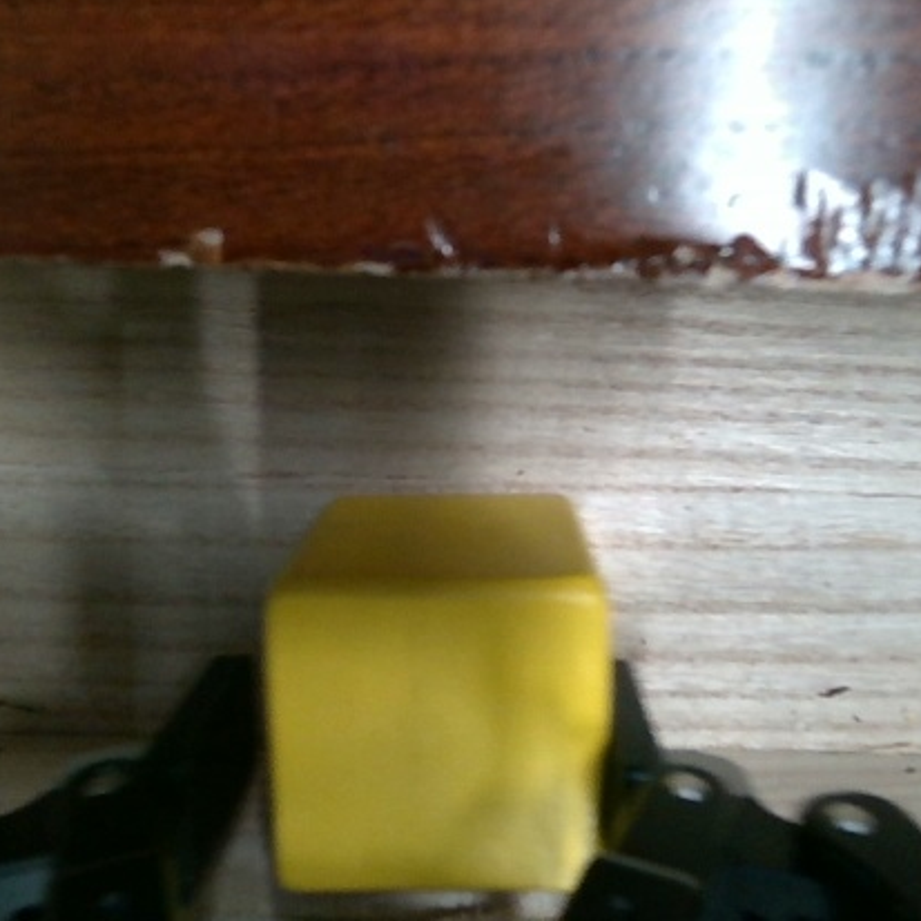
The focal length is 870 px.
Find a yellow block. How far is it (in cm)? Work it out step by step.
Position in the image: (438, 625)
Endpoints: (266, 695), (609, 691)
Apparent size = sqrt((609 - 266)**2 + (695 - 691)**2) = 343 px
Actual size ~ 5.0 cm
Depth = focal length * actual size / apparent size = 870 * 5.0 / 343 = 12.7 cm
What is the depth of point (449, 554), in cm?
13.7
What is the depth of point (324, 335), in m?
0.167
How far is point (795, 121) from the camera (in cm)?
7.8
